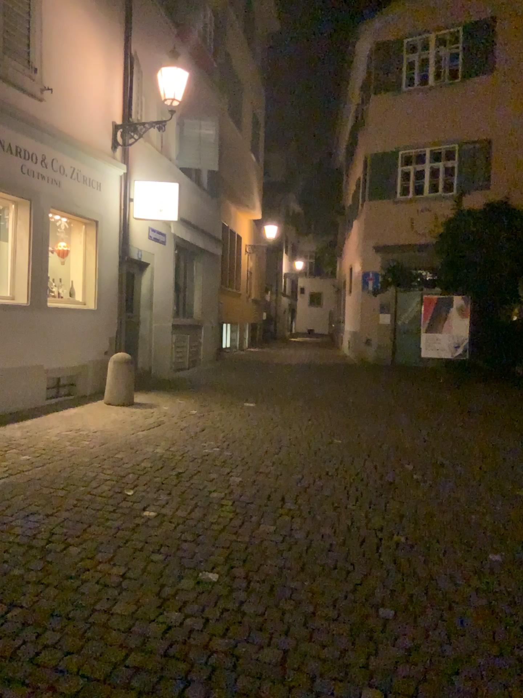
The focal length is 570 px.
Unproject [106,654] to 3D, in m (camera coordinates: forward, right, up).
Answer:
(2.42, -0.65, -1.32)

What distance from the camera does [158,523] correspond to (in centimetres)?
380

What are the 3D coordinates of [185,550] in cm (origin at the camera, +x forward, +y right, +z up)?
(344, -45, -125)

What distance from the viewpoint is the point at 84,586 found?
2.94 m

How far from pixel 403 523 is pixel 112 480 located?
7.39 feet

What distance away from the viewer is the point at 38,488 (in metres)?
4.23

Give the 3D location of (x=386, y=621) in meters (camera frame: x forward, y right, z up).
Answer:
(2.82, 0.62, -1.38)

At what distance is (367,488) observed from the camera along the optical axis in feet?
16.0

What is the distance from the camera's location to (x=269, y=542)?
3648 millimetres

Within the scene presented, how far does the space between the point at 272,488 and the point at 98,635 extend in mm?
2288

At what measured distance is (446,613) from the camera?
116 inches

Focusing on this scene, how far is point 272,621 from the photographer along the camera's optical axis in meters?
2.74

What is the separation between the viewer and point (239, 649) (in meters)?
2.51

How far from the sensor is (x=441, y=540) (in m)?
3.90
